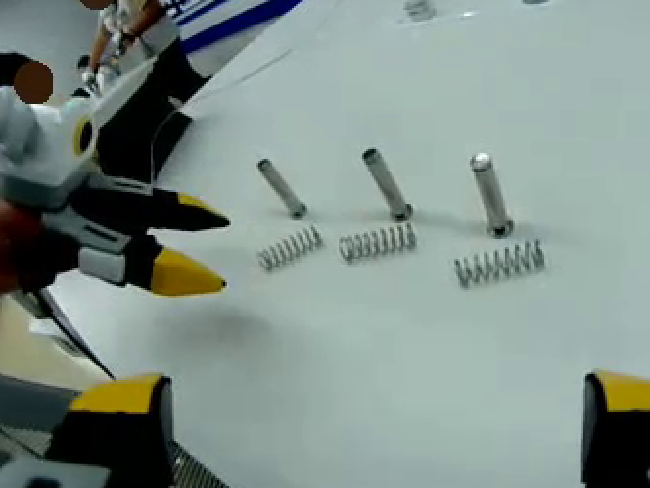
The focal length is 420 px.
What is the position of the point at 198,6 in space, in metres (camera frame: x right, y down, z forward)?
(-1.170, -1.997, 3.046)

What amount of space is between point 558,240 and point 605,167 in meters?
0.068

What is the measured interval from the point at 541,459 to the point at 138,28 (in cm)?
236.4

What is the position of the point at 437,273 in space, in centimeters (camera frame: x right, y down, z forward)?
(6.8, 1.9, 24.6)

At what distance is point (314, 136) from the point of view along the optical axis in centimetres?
43.4

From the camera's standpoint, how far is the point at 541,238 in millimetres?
221

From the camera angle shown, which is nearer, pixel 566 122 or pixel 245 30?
pixel 566 122

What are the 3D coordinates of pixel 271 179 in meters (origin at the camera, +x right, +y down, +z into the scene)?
(-0.043, -0.050, 0.324)

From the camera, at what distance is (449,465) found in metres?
0.171

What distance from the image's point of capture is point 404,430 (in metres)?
0.194

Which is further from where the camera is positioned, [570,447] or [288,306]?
[288,306]

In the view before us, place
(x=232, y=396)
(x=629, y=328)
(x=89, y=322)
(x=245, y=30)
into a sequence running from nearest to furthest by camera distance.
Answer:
(x=629, y=328) < (x=232, y=396) < (x=89, y=322) < (x=245, y=30)

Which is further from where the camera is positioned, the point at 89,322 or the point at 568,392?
the point at 89,322

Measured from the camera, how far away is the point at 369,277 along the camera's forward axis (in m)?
0.273

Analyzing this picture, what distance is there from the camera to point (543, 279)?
0.205 m

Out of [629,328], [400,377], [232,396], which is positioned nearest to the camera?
[629,328]

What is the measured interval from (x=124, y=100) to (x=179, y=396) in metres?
2.006

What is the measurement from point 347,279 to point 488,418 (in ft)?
0.445

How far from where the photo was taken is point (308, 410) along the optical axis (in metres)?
0.229

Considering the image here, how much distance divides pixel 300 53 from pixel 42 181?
548 mm

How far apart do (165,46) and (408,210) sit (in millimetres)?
2249

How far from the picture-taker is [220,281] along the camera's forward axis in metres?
0.262

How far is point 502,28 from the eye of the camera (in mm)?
403
